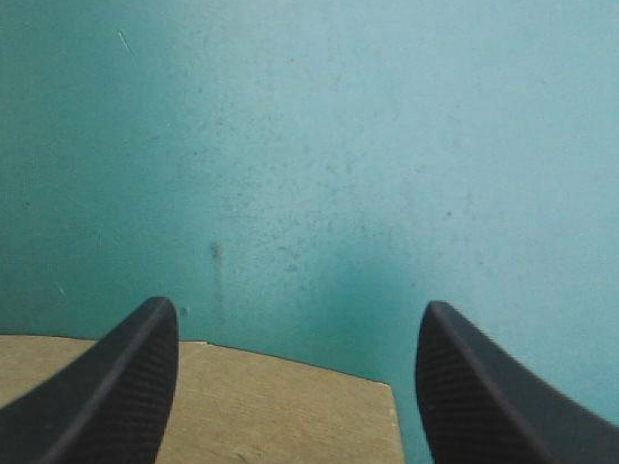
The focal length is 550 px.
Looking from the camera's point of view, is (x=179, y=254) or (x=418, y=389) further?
(x=179, y=254)

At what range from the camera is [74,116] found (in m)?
0.33

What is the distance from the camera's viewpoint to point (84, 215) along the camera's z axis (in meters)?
0.33

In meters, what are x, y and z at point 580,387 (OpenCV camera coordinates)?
(0.138, 0.079, 0.298)

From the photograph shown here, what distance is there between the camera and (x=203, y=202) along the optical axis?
32.2 centimetres

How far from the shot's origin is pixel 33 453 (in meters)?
0.07

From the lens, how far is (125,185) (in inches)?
12.88

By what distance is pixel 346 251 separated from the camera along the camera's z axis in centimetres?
31.3

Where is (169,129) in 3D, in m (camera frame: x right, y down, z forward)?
(-0.084, -0.061, 0.326)

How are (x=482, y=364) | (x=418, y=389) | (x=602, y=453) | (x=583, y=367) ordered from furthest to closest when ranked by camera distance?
(x=583, y=367) > (x=418, y=389) > (x=482, y=364) > (x=602, y=453)

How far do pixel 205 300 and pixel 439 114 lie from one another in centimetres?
17.0

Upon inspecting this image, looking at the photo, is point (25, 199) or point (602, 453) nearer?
point (602, 453)

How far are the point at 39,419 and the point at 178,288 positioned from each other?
0.25 metres

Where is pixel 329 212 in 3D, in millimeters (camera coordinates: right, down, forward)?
(11, -11, 315)

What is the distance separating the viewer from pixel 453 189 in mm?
309

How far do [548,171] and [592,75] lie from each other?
5.8cm

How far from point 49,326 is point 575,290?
0.29m

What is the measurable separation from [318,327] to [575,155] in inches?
6.58

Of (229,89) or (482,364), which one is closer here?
(482,364)

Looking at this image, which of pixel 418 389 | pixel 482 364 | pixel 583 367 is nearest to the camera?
pixel 482 364

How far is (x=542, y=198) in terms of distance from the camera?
0.30m

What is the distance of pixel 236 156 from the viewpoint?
322mm

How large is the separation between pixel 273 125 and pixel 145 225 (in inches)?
3.77
